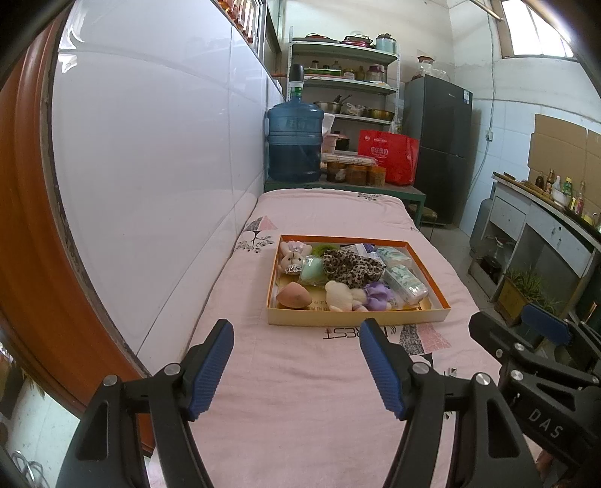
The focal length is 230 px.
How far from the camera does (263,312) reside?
353 millimetres

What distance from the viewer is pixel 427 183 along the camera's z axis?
1.820 metres

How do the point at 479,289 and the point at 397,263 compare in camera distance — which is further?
the point at 479,289

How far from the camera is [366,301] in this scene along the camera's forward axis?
0.332m

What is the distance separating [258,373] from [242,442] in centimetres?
9.3

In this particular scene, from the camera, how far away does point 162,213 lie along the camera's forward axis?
0.810 ft

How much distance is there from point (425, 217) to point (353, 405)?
1.732 m

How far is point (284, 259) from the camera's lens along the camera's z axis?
0.419m

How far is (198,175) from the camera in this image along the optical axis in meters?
0.338

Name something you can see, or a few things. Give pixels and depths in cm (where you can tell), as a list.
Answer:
- blue water jug (295,143)
- purple bow (378,295): 33.5 cm
- leopard-print scrunchie (351,265): 38.0 cm
- orange-rimmed cardboard tray (357,321)
- peach sponge (293,297): 33.8 cm
- cream plush bear (338,295): 33.6 cm

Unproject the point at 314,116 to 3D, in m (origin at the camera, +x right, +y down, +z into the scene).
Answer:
(0.077, -0.657, 0.893)

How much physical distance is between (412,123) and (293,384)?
2.265 metres

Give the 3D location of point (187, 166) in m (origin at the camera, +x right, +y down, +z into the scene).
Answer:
(-0.165, -0.143, 0.295)

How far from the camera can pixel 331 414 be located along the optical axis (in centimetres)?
21.7

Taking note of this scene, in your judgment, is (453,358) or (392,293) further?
(392,293)

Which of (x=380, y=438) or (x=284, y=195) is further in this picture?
(x=284, y=195)

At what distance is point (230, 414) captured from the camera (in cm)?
21.1

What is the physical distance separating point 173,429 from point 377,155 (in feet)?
4.248
